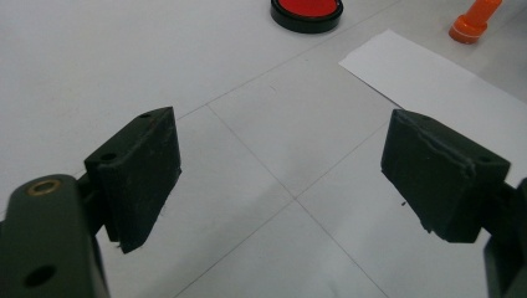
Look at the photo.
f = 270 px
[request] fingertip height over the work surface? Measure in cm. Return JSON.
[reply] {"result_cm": 5.9}
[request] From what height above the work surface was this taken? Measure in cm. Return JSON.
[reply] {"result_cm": 14.6}
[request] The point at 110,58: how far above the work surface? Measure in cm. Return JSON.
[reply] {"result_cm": 0.0}
